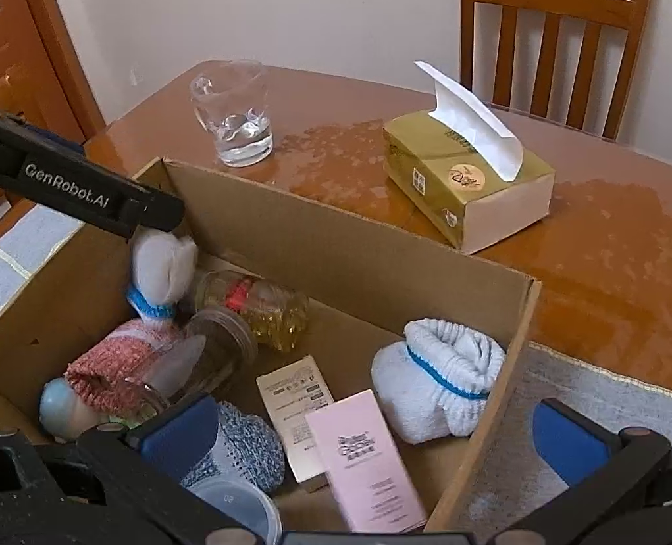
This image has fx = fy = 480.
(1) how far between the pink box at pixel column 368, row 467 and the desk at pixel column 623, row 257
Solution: 28.7 cm.
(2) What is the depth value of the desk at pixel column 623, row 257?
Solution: 36.8 cm.
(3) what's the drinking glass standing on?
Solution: it's standing on a shiny brown wooden table.
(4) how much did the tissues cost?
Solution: can't tell from the photo
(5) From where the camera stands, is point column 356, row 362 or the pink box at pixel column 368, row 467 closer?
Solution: The pink box at pixel column 368, row 467.
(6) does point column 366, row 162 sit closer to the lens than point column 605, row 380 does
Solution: No.
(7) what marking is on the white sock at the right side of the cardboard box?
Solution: a blue stripe
